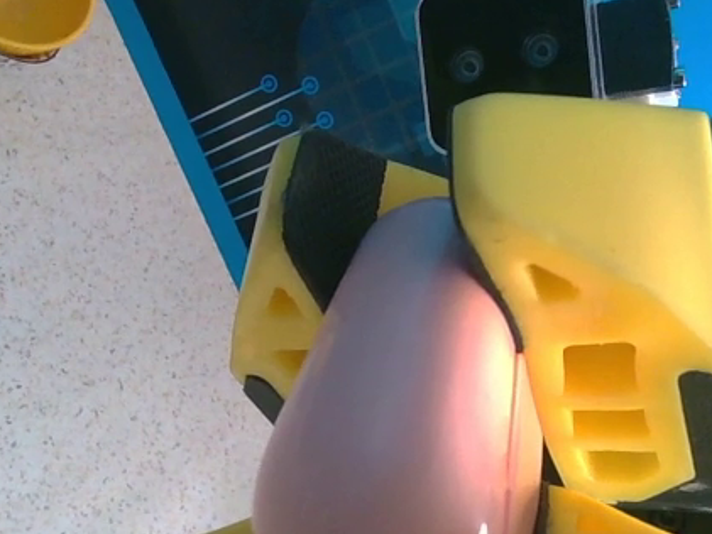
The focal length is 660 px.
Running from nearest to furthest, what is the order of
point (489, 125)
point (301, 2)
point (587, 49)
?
point (489, 125)
point (587, 49)
point (301, 2)

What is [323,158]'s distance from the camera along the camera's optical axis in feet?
0.272

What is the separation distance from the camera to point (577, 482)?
0.095 metres

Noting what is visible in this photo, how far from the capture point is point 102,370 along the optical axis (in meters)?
0.464

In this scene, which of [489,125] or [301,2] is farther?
[301,2]

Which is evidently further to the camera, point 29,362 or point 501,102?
point 29,362

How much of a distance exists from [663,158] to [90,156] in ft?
1.733

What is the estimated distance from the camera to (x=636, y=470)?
0.291ft

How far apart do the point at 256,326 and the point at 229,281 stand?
0.574 metres

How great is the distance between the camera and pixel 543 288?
70 mm

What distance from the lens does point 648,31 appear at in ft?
0.482

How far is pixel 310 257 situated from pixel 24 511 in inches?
14.50

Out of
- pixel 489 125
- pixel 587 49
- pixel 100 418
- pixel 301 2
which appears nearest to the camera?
pixel 489 125

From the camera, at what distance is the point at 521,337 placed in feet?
0.240

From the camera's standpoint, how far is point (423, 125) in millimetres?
648

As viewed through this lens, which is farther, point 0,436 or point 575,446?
point 0,436

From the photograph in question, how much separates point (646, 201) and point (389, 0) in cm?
61.5

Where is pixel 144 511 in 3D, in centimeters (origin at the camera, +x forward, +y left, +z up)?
(44.9, 14.0, -16.3)

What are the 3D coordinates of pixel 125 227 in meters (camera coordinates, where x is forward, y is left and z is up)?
(0.542, 0.180, 0.031)

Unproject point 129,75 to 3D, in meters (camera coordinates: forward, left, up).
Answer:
(0.627, 0.204, 0.174)

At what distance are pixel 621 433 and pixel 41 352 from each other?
1.349ft

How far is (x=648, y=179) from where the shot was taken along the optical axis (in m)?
0.070

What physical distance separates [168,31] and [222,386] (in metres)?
0.371
